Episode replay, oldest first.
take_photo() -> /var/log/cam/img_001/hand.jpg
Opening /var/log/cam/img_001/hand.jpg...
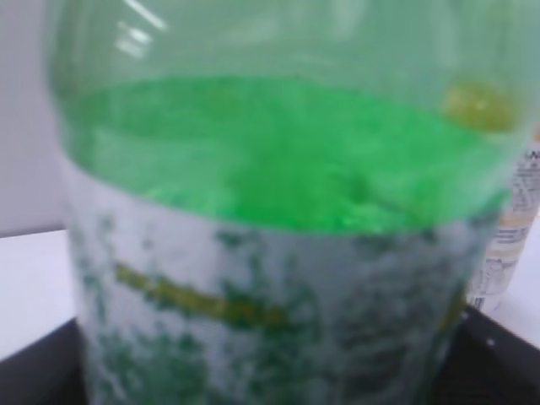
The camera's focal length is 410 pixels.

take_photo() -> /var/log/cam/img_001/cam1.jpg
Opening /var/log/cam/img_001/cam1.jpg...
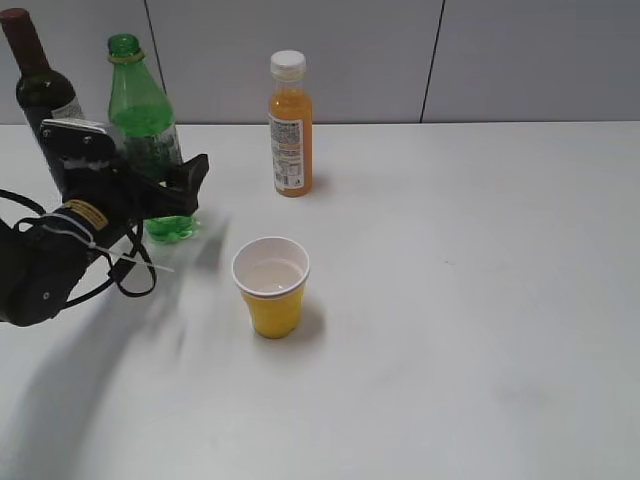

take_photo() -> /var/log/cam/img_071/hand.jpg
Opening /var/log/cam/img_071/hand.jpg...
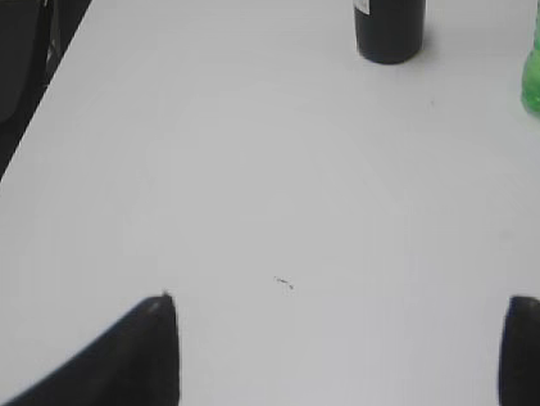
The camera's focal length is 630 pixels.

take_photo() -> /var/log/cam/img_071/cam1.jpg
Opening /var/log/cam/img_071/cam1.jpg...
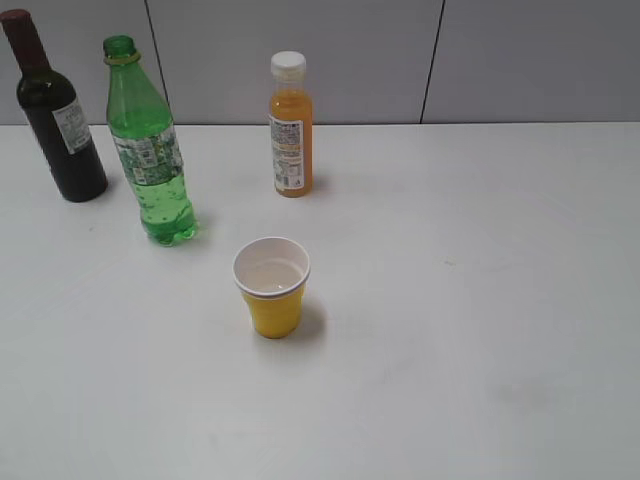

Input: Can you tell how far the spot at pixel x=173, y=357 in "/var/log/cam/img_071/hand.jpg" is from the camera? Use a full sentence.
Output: The spot at pixel x=173, y=357 in "/var/log/cam/img_071/hand.jpg" sits 119 mm from the camera.
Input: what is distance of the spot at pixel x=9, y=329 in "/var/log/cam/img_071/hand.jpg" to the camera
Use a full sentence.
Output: The spot at pixel x=9, y=329 in "/var/log/cam/img_071/hand.jpg" is at a depth of 379 mm.
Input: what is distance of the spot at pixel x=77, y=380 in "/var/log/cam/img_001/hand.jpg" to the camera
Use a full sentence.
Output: From where the picture was taken, the spot at pixel x=77, y=380 in "/var/log/cam/img_001/hand.jpg" is about 67 mm away.
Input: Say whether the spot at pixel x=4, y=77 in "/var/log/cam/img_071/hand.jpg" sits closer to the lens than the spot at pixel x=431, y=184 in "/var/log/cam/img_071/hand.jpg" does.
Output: no
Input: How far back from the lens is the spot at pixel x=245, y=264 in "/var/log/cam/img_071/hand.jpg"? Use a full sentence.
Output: The spot at pixel x=245, y=264 in "/var/log/cam/img_071/hand.jpg" is at a depth of 390 mm.
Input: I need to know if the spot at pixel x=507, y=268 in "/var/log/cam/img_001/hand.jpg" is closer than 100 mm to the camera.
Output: no
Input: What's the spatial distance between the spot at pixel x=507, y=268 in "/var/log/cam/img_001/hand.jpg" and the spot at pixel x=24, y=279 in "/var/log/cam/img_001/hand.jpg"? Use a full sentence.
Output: Measured point to point, the spot at pixel x=507, y=268 in "/var/log/cam/img_001/hand.jpg" and the spot at pixel x=24, y=279 in "/var/log/cam/img_001/hand.jpg" are 224 mm apart.
